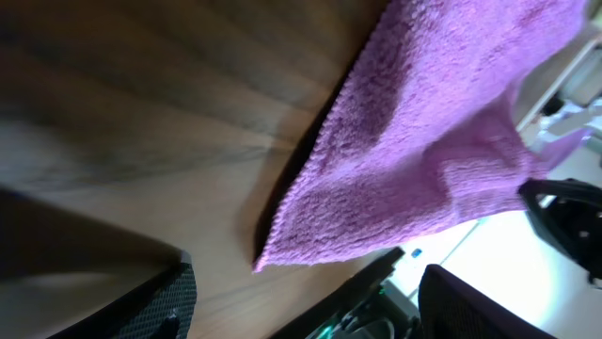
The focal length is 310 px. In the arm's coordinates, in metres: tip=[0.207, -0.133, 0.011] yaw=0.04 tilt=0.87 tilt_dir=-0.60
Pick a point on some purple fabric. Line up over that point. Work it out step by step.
Purple fabric: pixel (420, 163)
Spot straight below the gripper: (242, 215)
Offset right in the image ≈ 0.119 m
Offset up in the image ≈ -0.059 m (measured in the arm's xy plane; from this camera angle, the point appears above the landing spot)
Image right, in the arm's axes = (cos(yaw), sin(yaw)) = (cos(0.04), sin(0.04)) = (0.999, 0.040)
Image up, in the arm's axes = (-sin(yaw), cos(yaw)) = (-0.040, 0.999)
Move = offset right × image right + offset up × image up = 0.119 × (0.999, 0.040) + (-0.059) × (-0.040, 0.999) = (0.121, -0.054) m
Goal = tip + move = (0.207, -0.133) + (0.121, -0.054) = (0.328, -0.187) m
Length of the move = √(0.121² + (-0.054)²) = 0.133 m
Lined up before moving (within 0.02 m)? 0.133 ≥ 0.02, so no
